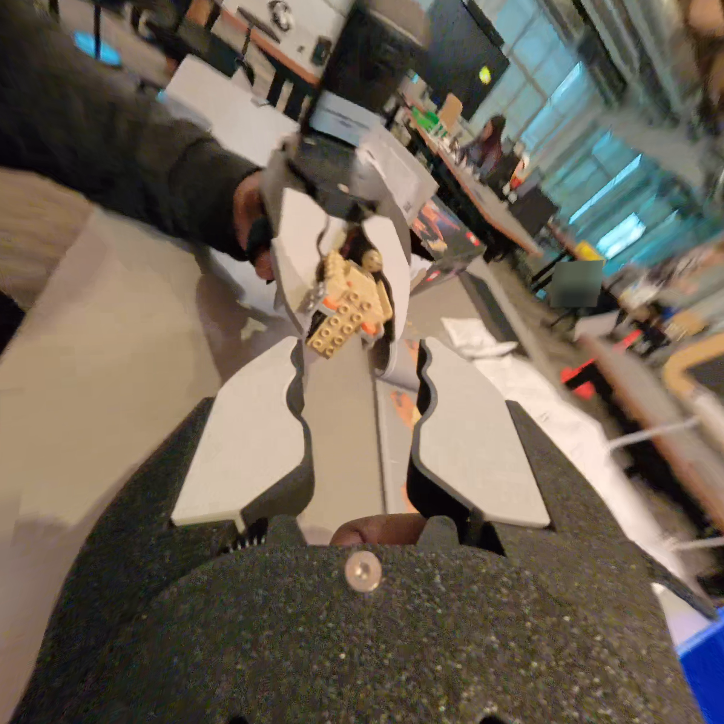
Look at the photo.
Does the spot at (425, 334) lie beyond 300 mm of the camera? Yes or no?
Yes.
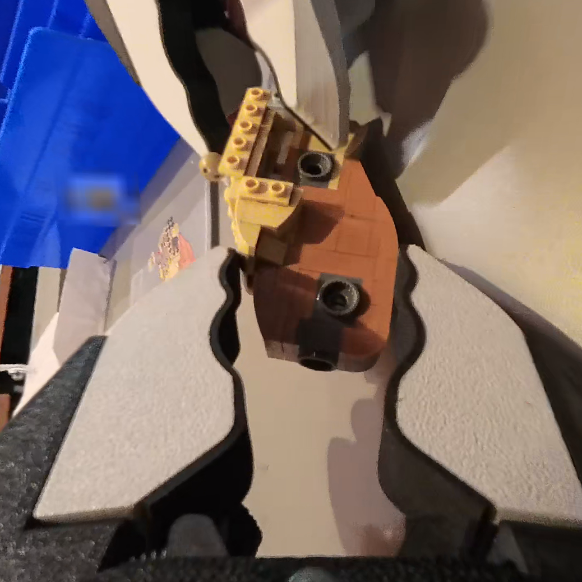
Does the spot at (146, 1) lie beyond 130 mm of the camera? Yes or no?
Yes.
